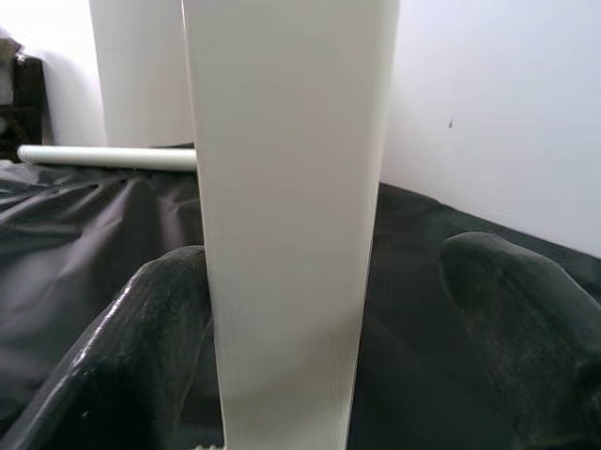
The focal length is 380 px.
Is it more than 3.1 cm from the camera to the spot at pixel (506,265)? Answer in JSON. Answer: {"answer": true}
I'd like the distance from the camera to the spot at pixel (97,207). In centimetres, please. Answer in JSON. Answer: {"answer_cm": 44.5}
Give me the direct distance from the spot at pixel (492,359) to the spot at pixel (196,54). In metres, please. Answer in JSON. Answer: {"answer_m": 0.083}
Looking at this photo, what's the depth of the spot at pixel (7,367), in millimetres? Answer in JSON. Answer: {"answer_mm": 212}
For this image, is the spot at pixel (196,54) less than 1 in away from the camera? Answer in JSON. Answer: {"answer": false}
